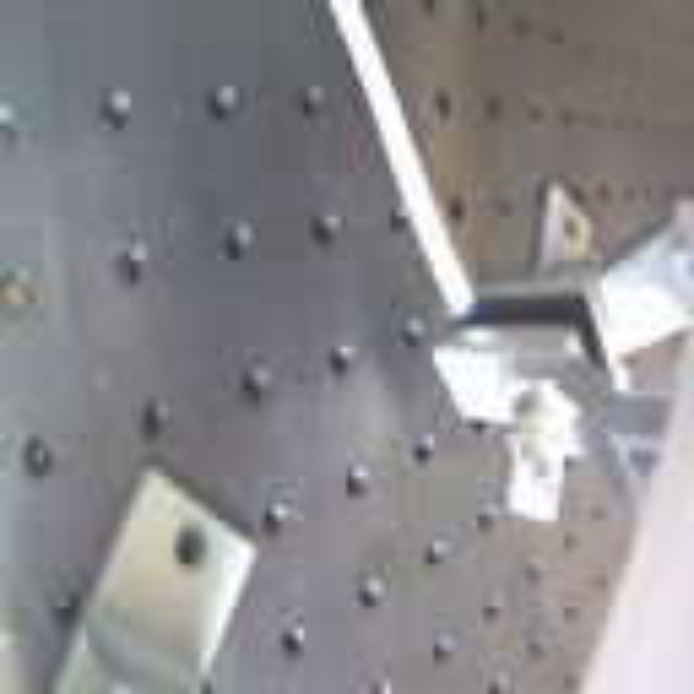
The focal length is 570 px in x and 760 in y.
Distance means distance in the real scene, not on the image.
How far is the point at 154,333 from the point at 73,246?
0.02m

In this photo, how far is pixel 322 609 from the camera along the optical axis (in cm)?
14.0

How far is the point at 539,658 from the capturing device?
19.8cm

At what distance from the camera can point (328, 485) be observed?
0.463ft

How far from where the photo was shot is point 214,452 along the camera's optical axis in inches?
4.86

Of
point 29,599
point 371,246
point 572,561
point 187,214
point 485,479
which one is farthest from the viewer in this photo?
point 572,561

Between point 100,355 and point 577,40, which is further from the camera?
point 577,40

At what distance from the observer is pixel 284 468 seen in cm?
13.4

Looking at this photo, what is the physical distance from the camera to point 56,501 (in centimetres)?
10.3

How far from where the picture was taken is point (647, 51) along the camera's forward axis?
26.8 centimetres

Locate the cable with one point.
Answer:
(403, 149)

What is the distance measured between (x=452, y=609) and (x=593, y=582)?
0.09 meters

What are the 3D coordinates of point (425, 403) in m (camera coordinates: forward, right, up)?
(0.162, 0.024, -0.013)

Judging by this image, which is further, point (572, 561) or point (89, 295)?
point (572, 561)

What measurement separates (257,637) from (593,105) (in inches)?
8.26

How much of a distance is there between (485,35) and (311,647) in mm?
156

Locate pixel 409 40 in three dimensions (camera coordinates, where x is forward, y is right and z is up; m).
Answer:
(0.160, 0.020, 0.068)

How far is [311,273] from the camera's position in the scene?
0.14 m
